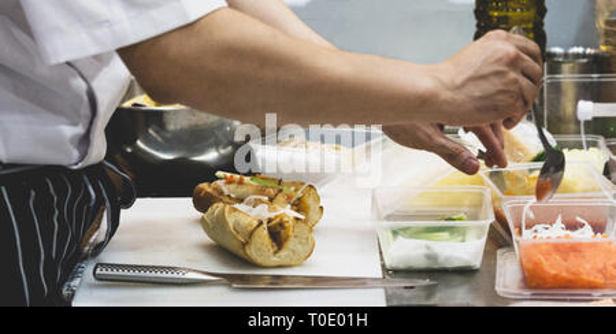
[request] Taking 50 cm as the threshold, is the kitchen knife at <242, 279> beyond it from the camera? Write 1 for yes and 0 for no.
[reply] 1
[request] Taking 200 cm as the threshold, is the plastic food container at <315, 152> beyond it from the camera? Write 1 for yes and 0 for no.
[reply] 0
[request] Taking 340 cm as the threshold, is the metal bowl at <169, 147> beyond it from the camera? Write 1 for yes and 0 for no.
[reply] 0
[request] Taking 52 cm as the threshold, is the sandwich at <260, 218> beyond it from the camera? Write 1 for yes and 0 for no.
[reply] 1
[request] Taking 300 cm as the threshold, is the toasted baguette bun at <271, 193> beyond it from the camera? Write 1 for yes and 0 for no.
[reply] 0
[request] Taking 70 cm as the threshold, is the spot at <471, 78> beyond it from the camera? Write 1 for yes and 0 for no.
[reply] 1
